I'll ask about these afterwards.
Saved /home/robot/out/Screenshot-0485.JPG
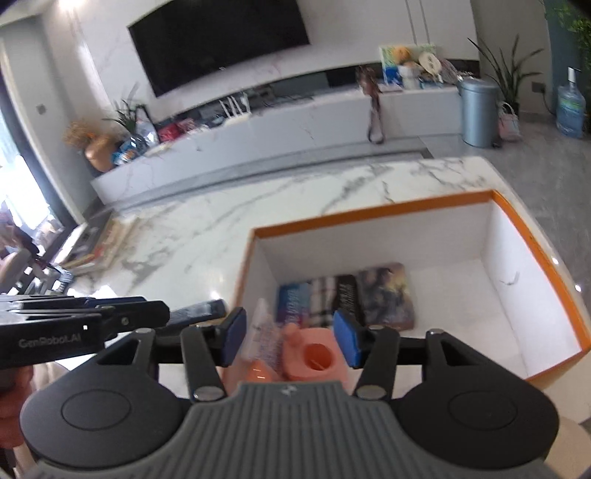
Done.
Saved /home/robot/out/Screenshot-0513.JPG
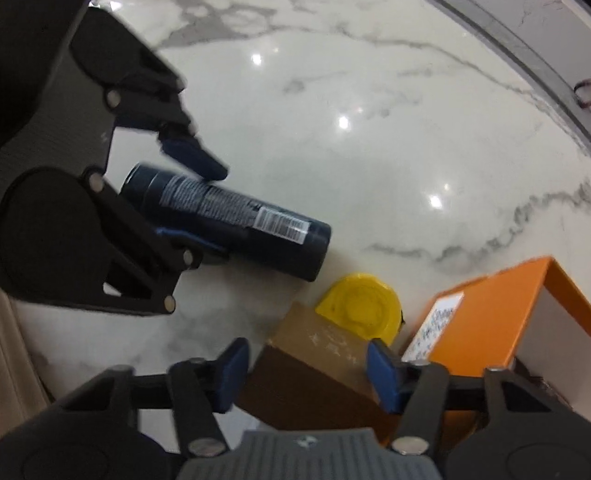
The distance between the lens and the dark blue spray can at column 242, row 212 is 19.6 centimetres.
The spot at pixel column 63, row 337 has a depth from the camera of 22.0 centimetres.
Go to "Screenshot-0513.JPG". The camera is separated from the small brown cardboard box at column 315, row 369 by 11.7 centimetres.
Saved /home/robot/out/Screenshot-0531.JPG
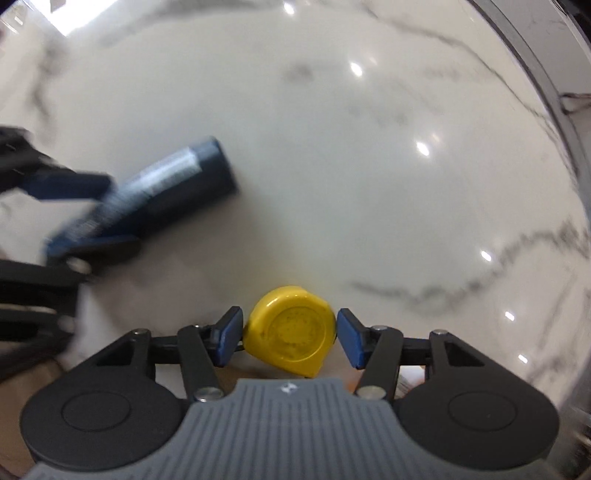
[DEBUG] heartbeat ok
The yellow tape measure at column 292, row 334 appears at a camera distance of 13.4 centimetres.
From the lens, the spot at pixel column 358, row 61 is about 14.3 centimetres away.
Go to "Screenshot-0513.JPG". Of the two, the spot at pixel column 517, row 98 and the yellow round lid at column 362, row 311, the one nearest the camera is the yellow round lid at column 362, row 311.
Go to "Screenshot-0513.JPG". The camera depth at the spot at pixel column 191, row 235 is 19.0 centimetres.
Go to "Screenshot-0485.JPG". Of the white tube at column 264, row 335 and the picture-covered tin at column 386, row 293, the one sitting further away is the picture-covered tin.
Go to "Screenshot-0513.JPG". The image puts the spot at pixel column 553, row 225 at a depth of 21.5 centimetres.
